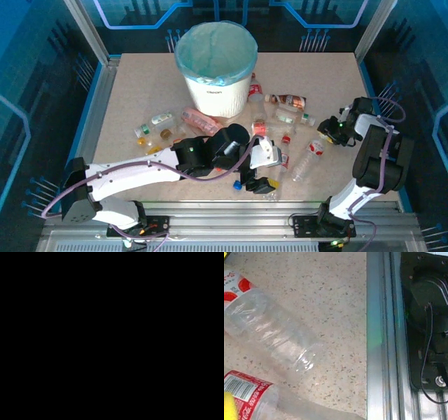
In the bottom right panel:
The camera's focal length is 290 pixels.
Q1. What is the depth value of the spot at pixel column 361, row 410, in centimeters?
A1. 33.4

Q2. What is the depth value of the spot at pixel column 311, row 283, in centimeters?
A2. 42.1

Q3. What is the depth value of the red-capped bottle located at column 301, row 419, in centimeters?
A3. 29.1

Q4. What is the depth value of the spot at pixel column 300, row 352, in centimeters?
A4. 33.3

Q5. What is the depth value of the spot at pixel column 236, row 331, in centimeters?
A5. 34.3

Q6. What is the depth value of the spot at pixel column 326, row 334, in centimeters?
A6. 38.1

